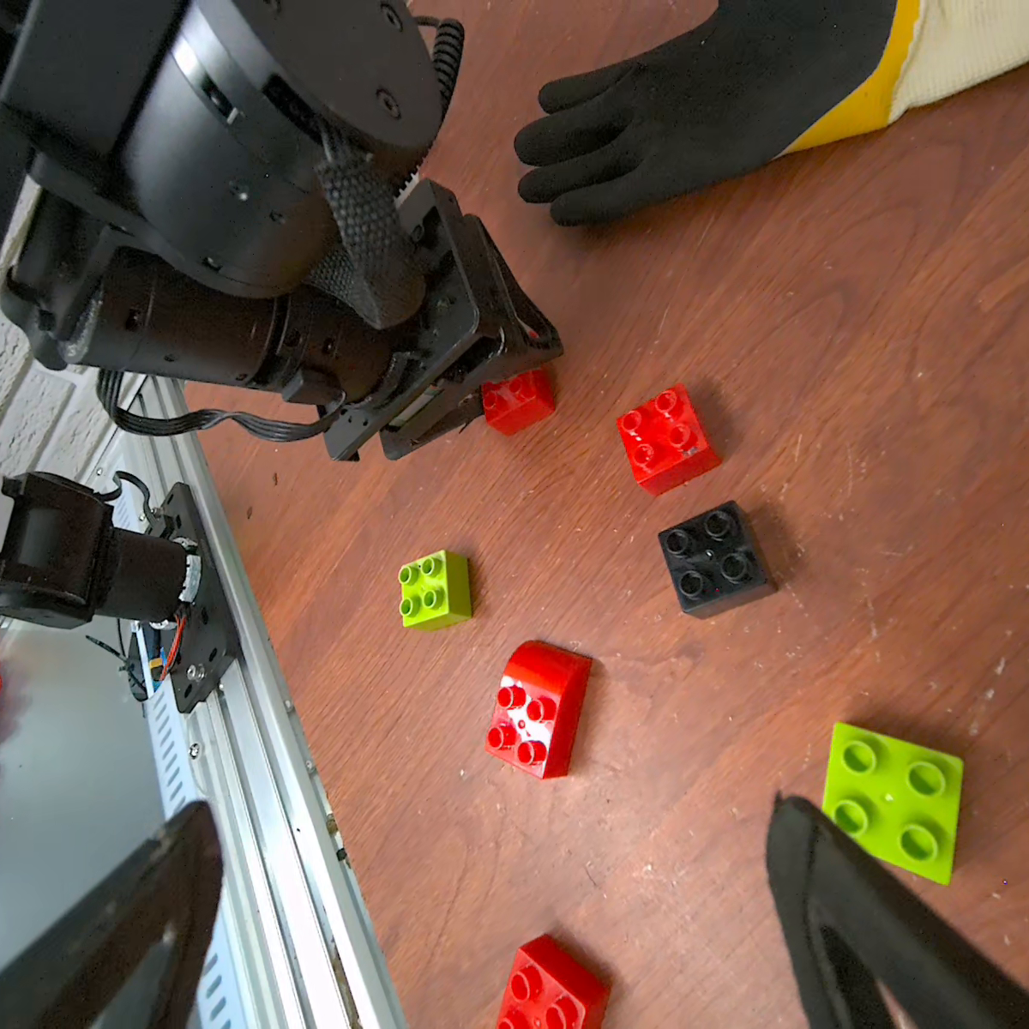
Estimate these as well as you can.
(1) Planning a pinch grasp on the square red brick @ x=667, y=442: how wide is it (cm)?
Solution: 3.1
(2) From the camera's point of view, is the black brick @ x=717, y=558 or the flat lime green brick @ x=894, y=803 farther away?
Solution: black brick
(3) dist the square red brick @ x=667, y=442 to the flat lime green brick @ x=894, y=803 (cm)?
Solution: 13.3
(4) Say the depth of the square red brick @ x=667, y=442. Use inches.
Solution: 9.3
